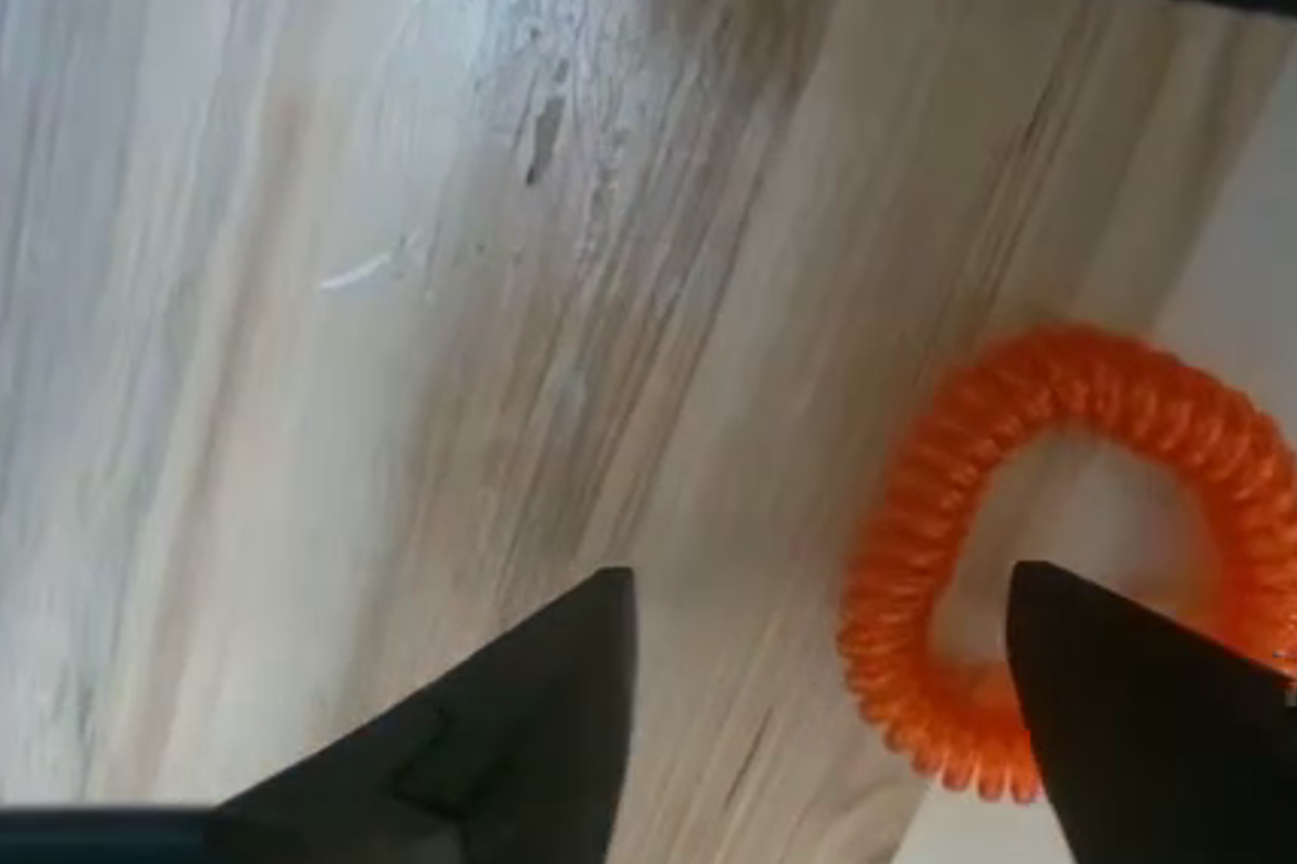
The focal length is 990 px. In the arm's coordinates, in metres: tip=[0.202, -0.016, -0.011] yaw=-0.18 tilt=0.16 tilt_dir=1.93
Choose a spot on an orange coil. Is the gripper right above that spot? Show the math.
Orange coil: pixel (1074, 377)
Where the gripper would land: (836, 603)
Offset right in the picture ~ 0.025 m
Offset up in the picture ~ 0.026 m
Picture right, in the arm's axes = (cos(yaw), sin(yaw)) = (cos(-0.18), sin(-0.18)) = (0.984, -0.179)
Picture up, in the arm's axes = (-sin(yaw), cos(yaw)) = (0.179, 0.984)
Move = offset right * picture right + offset up * picture up = 0.025 * (0.984, -0.179) + 0.026 * (0.179, 0.984) = (0.029, 0.021) m
Target = tip + move = (0.202, -0.016) + (0.029, 0.021) = (0.231, 0.005) m
Length of the move = sqrt(0.029**2 + 0.021**2) = 0.036 m
Lined up (within 0.02 m)? 0.036 >= 0.02, so no
